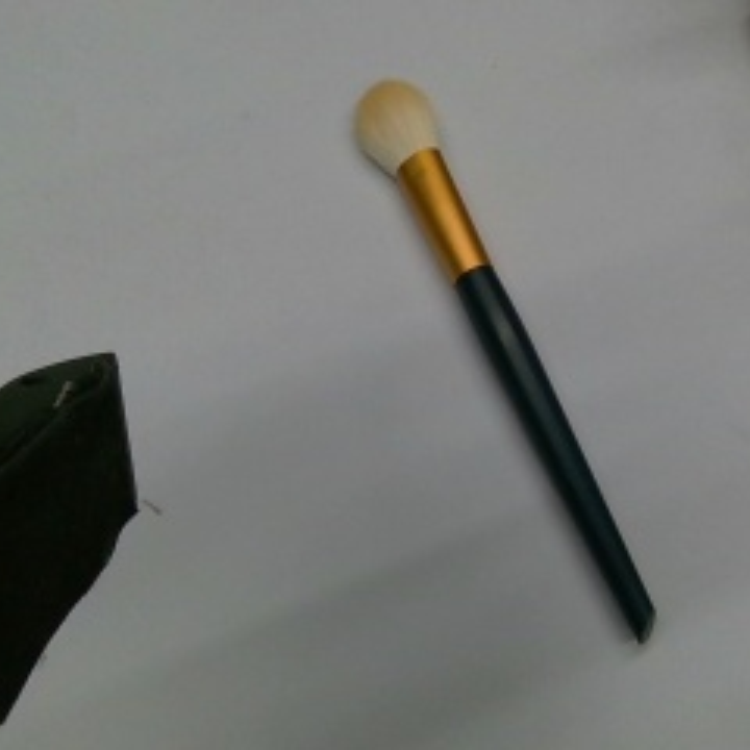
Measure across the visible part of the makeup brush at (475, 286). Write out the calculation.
Real span ≈ 17.8 cm
Opposite edges: (375, 86), (649, 634)
Span in pixels = √((649 - 375)² + (634 - 86)²) = 613 px
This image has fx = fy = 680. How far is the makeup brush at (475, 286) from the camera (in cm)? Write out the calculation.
Depth = focal length · real span / span in pixels = 680 · 17.8 / 613 = 19.7 cm
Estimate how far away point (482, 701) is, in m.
0.154
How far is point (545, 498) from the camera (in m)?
0.175
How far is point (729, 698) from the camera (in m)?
0.154
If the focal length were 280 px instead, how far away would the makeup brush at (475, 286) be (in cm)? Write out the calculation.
Depth = focal length · real span / span in pixels = 280 · 17.8 / 613 = 8.1 cm
